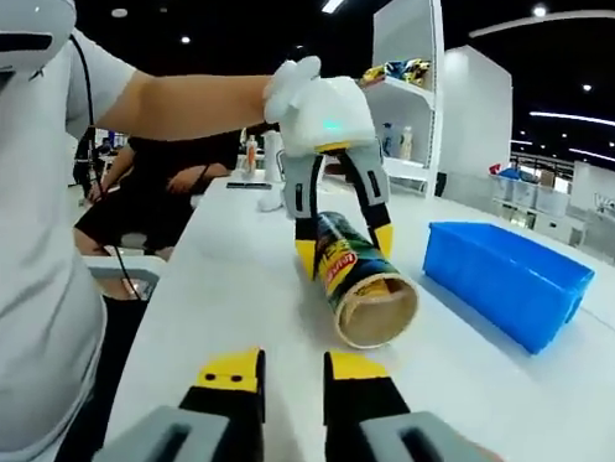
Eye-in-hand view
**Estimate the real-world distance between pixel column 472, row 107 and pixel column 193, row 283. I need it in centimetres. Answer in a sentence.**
I get 313.5cm.

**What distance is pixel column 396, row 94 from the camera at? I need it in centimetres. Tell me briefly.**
Approximately 109.4cm.

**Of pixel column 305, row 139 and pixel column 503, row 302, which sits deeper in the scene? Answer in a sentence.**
Pixel column 503, row 302 is deeper.

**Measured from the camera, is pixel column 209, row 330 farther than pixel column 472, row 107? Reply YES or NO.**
NO

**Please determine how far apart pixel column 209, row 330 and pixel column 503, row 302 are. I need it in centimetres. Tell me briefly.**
29.5cm or so.

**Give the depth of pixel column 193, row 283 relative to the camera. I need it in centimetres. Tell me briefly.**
About 27.3cm.

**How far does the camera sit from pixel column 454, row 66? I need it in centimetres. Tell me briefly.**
Looks like 226.6cm.

